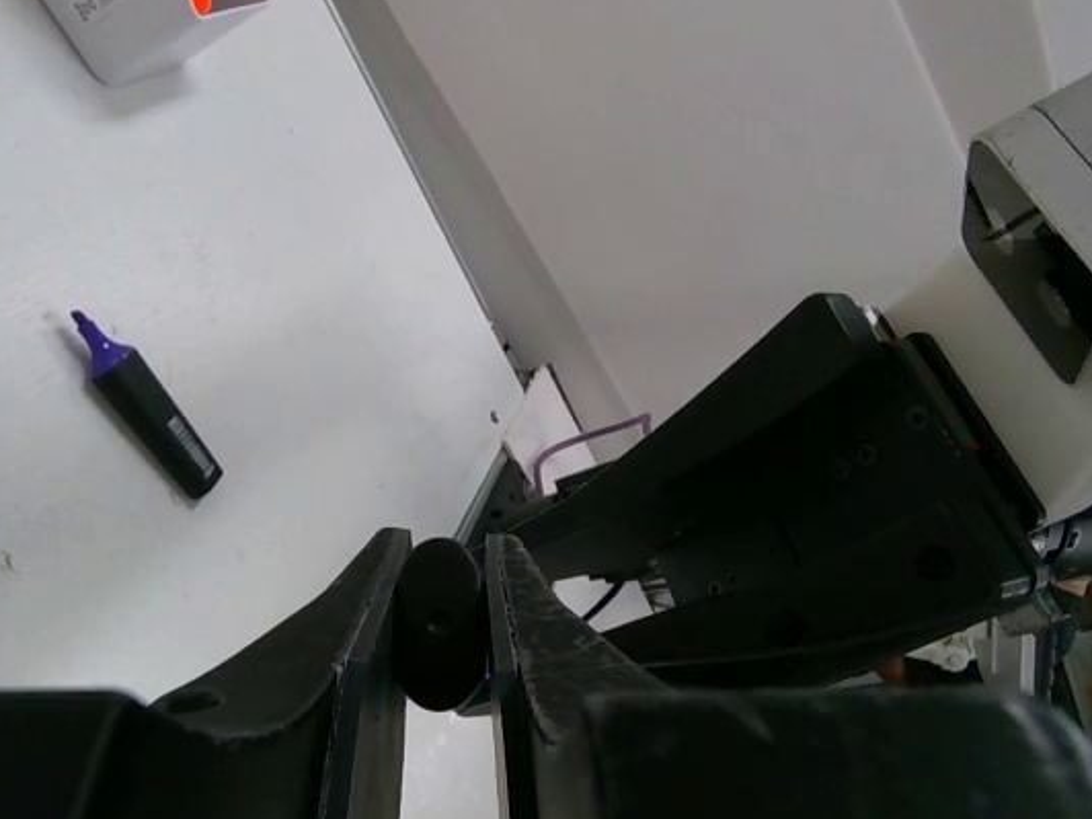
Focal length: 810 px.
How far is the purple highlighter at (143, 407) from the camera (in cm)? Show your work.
Actual span ≈ 9.8 cm
Edge pixels: (76, 312), (205, 493)
Span in pixels = √((205 - 76)² + (493 - 312)²) = 222 px
Depth = focal length · actual span / span in pixels = 810 · 9.8 / 222 = 35.8 cm
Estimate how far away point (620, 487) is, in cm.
19.6
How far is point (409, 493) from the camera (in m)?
0.565
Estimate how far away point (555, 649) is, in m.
0.090
